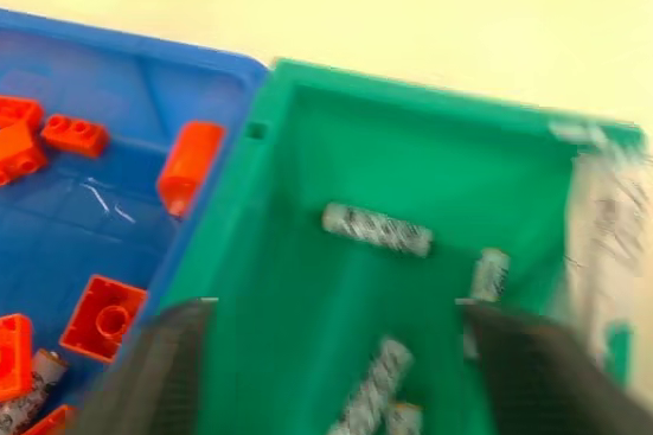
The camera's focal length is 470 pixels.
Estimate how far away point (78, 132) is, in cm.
23.8
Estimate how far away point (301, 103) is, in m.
0.18
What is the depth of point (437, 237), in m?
0.21
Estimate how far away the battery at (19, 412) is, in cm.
19.1
